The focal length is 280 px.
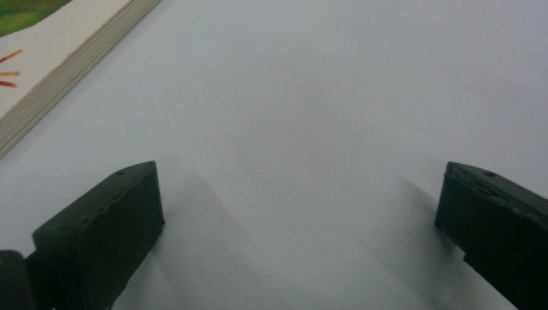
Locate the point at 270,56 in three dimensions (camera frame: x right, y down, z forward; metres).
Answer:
(-0.001, -0.046, 0.132)

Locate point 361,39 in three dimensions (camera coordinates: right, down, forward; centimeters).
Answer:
(4.3, -5.7, 13.7)

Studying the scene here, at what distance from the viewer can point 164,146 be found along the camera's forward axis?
0.322 feet

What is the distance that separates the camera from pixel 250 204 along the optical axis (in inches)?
3.52

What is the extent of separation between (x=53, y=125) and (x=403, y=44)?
0.156 meters

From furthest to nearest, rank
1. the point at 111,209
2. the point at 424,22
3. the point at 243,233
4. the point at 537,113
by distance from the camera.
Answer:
the point at 424,22 > the point at 537,113 > the point at 243,233 > the point at 111,209

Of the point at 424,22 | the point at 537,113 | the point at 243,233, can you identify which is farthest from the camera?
the point at 424,22

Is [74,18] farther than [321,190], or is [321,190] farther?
[74,18]

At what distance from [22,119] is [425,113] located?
6.35 inches

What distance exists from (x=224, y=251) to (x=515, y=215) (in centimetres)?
7.2

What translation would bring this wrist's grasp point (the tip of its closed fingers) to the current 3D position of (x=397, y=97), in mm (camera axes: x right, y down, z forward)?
(46, -32, 10)

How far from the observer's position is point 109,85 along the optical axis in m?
0.116

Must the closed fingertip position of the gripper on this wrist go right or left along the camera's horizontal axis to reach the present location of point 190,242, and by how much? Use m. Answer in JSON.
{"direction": "left", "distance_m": 0.034}

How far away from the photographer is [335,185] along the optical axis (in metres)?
0.093

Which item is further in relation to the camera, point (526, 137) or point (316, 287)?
point (526, 137)

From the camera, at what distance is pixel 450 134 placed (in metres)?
0.103

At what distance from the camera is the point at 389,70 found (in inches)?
5.10

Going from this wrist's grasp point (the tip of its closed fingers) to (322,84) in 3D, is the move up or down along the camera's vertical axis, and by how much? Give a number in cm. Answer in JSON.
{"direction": "up", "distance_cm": 3.5}

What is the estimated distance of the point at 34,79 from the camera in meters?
0.110

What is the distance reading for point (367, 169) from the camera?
9.6cm

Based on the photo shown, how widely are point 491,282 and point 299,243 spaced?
48 mm

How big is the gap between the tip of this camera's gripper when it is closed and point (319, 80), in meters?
0.038

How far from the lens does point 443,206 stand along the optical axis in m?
0.081

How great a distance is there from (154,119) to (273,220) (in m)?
0.057

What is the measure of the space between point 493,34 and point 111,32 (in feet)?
0.609

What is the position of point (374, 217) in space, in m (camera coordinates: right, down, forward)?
(0.032, 0.020, 0.088)

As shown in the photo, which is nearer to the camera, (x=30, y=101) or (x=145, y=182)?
(x=145, y=182)
